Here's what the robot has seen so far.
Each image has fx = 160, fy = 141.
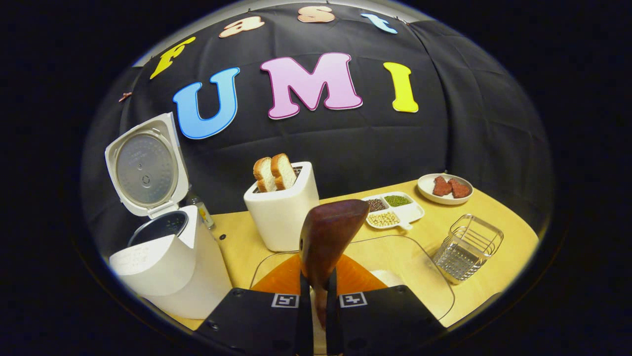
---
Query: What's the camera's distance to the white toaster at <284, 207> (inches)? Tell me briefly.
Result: I'd estimate 10.3 in.
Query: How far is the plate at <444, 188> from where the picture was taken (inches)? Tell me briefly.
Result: Maybe 15.9 in.
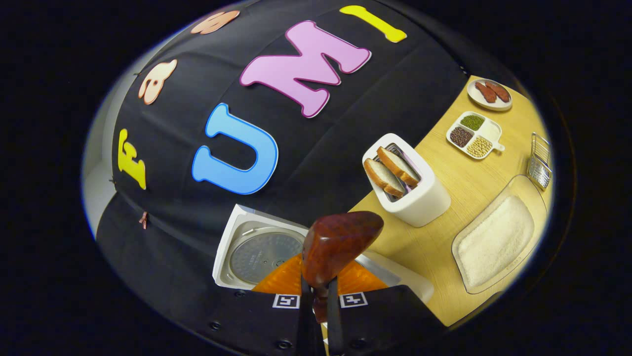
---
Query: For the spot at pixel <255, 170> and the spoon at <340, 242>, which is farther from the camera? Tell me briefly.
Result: Looks like the spot at pixel <255, 170>.
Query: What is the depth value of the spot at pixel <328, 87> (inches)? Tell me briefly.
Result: It's 15.8 in away.
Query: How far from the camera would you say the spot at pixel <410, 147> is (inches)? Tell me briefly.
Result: Its depth is about 12.0 in.
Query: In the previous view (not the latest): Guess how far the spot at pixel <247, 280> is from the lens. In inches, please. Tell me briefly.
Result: The camera is 9.3 in from the spot at pixel <247, 280>.
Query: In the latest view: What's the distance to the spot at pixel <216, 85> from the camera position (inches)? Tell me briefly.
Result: 12.9 in or so.
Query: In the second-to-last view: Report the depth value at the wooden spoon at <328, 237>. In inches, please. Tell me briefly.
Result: I'd say 2.7 in.
